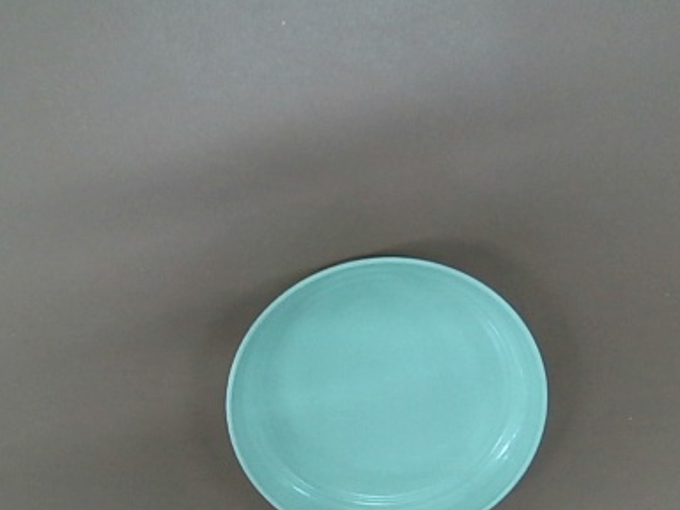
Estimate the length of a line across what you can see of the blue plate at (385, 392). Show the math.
Actual size ≈ 19.6 cm
Edges: (227, 400), (546, 400)
Size in pixels = 546 − 227 = 319 px
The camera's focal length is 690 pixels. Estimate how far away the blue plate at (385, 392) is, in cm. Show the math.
Depth = focal length × actual size ÷ size in pixels = 690 × 19.6 ÷ 319 = 42.4 cm
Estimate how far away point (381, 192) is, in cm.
40.6
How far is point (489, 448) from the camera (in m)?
0.447
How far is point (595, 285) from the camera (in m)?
0.423
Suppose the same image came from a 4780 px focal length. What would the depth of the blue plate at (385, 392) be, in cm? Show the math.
Depth = focal length × actual size ÷ size in pixels = 4780 × 19.6 ÷ 319 = 293.7 cm
